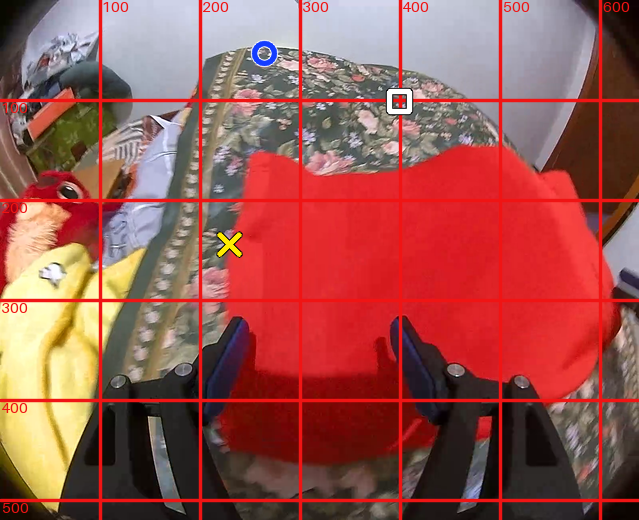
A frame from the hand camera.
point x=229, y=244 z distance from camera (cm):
24
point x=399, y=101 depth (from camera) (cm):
39
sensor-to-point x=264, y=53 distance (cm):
34
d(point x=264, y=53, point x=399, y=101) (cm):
28
